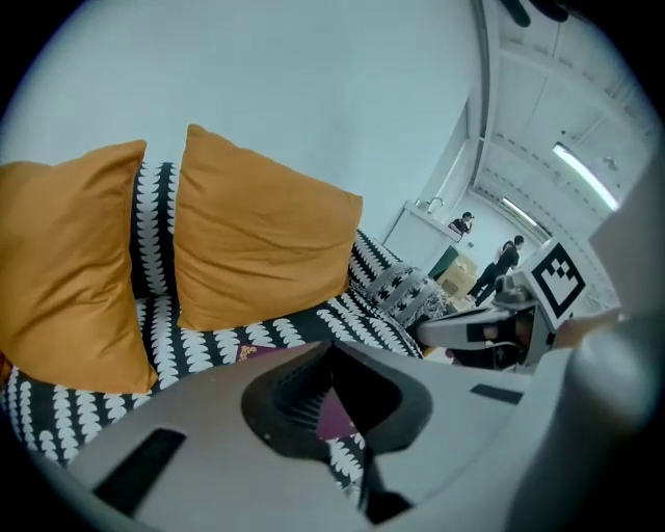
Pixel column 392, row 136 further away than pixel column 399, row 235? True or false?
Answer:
False
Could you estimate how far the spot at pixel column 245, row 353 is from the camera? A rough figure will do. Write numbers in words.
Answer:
Twenty-three centimetres
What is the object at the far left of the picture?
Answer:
An orange cushion
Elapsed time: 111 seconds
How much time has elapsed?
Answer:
111 seconds have elapsed.
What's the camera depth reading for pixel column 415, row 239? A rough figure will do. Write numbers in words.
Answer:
One hundred nineteen centimetres
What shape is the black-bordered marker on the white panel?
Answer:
The marker is square, tilted to look like a diamond.
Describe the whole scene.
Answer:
A black and white patterned sofa with two orange cushions stands against a pale wall. Behind it to the right is a bright room with a high white ceiling, strip lights and a few people. Part of a pale gripper fills the foreground.
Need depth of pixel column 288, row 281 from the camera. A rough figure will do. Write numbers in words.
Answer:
Thirty-five centimetres
